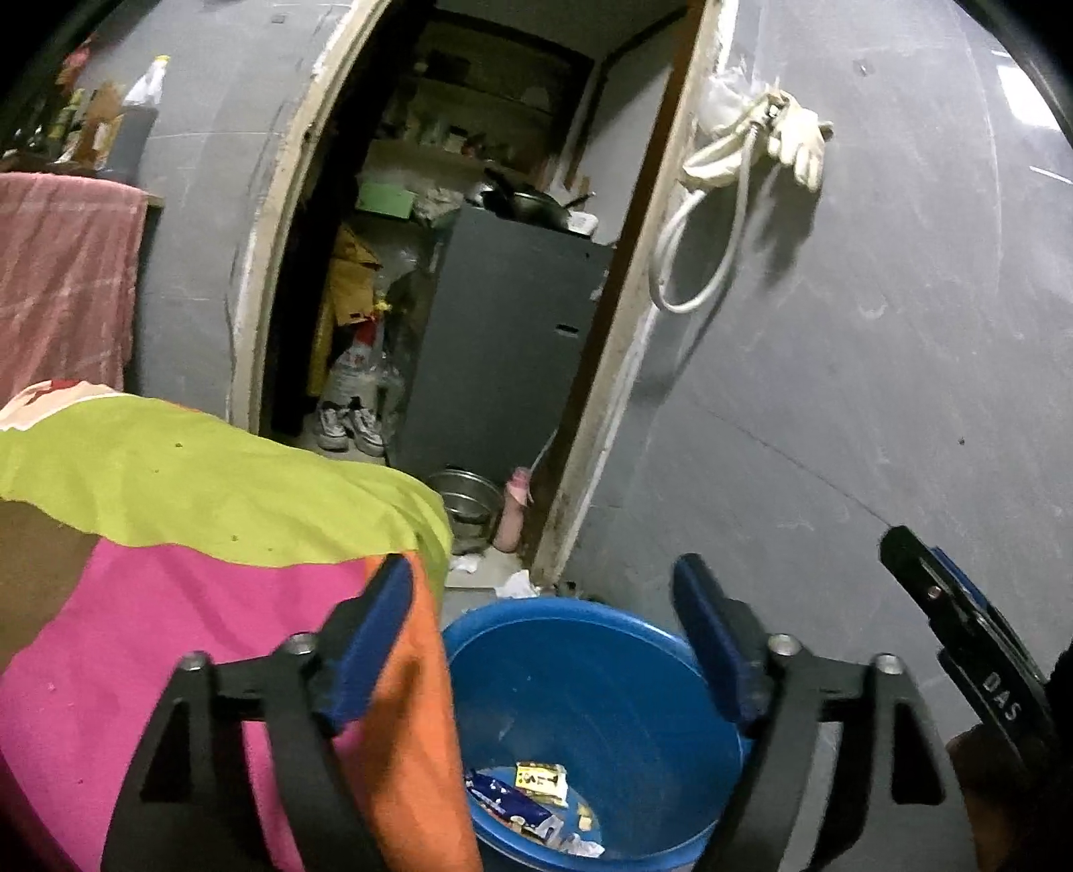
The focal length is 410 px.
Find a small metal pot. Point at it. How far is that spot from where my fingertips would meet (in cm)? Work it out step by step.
Where the fingertips would meet: pixel (538, 559), depth ≈ 13.1 cm
Small metal pot: pixel (471, 498), depth ≈ 108.3 cm
Ahead = object depth - fingertip depth = 108.3 - 13.1 = 95.2 cm
Right of the fingertips ≈ -18.0 cm
Down from the fingertips ≈ 8.6 cm
Total distance = √(ahead² + right² + down²) = √(95.2² + (-18.0)² + 8.6²) = 97.3 cm
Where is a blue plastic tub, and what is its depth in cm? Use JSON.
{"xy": [579, 685], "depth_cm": 37.9}
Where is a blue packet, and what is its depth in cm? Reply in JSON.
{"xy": [497, 797], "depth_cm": 32.5}
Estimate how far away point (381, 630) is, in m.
0.09
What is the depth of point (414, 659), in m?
0.14
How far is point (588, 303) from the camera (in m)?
1.14
